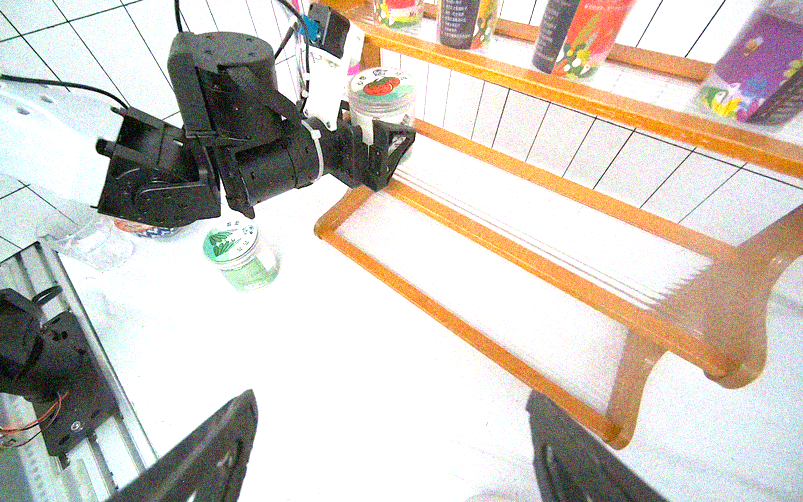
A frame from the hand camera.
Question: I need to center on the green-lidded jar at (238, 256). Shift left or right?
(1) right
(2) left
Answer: 2

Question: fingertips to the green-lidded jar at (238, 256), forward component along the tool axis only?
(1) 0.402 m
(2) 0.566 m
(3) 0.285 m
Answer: 3

